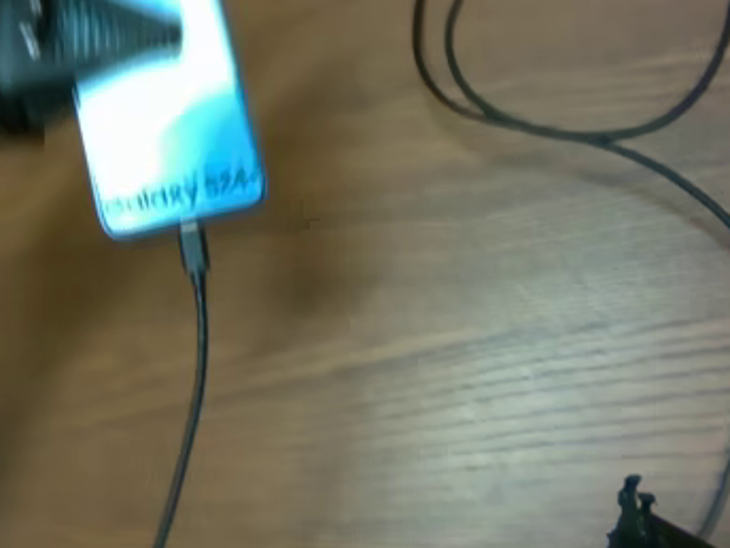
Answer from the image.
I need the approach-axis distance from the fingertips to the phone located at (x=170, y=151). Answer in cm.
About 24 cm along the axis.
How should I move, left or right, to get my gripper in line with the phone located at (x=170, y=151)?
Left, I think.
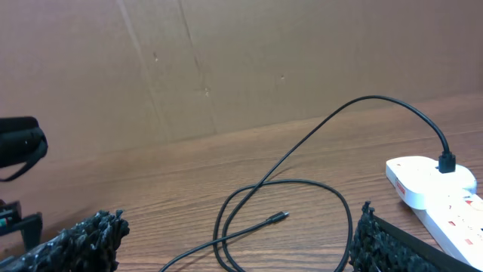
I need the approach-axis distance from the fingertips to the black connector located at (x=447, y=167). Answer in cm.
About 15 cm along the axis.
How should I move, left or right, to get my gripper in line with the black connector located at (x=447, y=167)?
Right, I think.
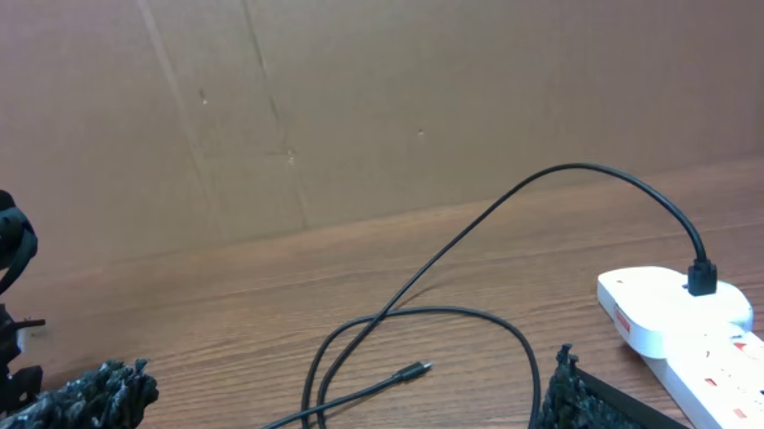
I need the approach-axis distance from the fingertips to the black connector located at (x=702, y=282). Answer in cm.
About 15 cm along the axis.
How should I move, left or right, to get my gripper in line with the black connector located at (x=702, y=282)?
Right, I think.
